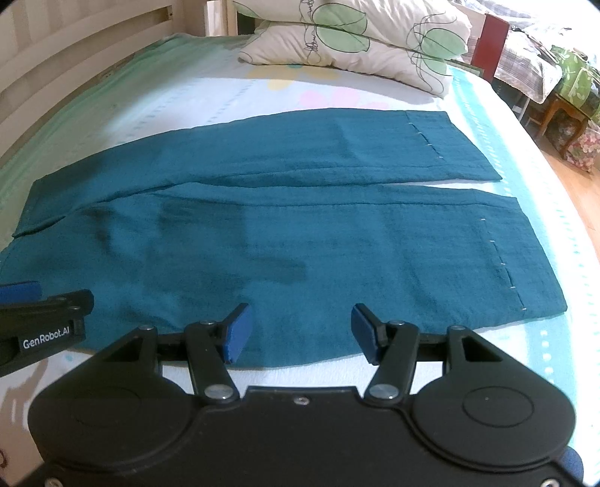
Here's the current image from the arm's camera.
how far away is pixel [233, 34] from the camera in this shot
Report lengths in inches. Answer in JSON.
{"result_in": 38.5}

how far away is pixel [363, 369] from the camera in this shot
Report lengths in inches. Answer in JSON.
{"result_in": 8.7}

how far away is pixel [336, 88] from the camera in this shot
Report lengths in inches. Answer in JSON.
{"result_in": 21.7}

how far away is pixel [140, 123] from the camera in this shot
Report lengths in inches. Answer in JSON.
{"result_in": 17.8}

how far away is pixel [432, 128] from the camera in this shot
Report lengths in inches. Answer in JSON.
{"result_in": 17.4}

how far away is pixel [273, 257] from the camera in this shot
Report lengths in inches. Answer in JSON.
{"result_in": 10.8}

